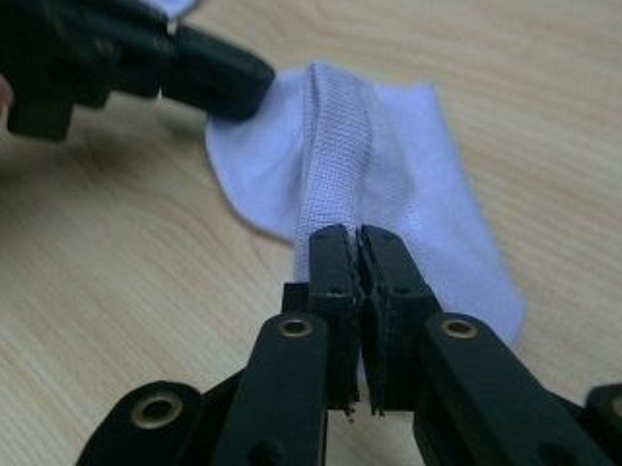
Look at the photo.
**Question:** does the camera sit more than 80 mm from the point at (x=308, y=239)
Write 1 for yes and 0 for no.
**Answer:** 1

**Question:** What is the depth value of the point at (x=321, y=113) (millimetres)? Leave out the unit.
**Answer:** 126

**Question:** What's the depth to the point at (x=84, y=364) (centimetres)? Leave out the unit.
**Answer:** 13.4

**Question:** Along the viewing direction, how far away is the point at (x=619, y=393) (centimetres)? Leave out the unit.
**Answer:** 5.4

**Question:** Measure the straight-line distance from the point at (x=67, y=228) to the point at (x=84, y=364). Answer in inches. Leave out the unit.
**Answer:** 2.2

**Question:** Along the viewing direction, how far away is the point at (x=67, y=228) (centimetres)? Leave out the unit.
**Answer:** 16.2

